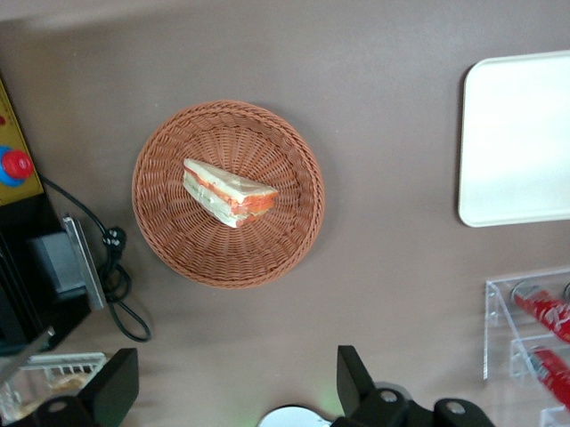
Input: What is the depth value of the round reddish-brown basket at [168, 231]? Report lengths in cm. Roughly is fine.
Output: 56 centimeters
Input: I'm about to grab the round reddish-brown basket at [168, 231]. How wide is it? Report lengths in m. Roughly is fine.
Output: 0.29 meters
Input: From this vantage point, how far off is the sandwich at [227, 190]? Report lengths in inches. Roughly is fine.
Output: 20 inches
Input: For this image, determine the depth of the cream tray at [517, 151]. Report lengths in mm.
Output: 560 millimeters
